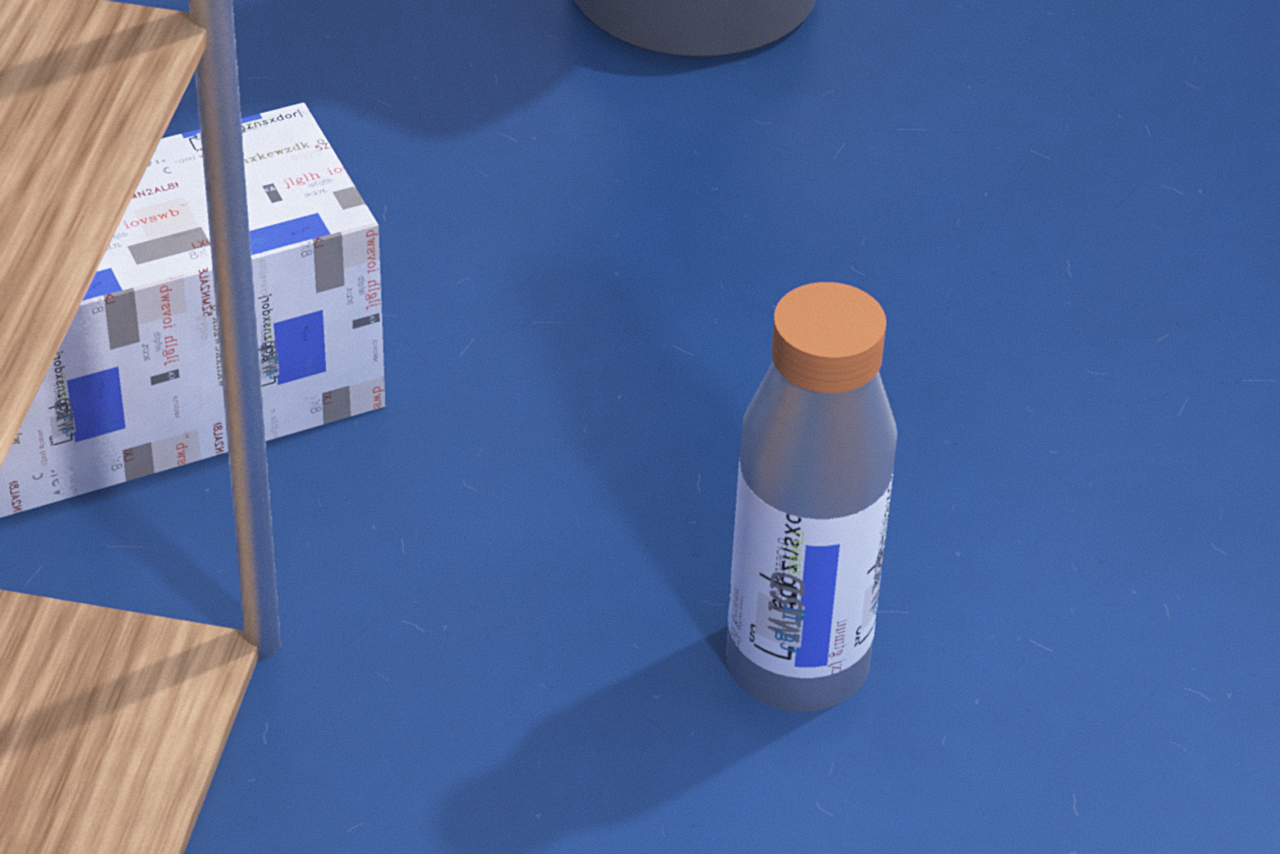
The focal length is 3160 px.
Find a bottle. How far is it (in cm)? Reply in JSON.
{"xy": [812, 504], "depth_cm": 86.6}
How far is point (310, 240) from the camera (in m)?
0.953
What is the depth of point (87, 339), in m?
0.940
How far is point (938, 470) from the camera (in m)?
1.000
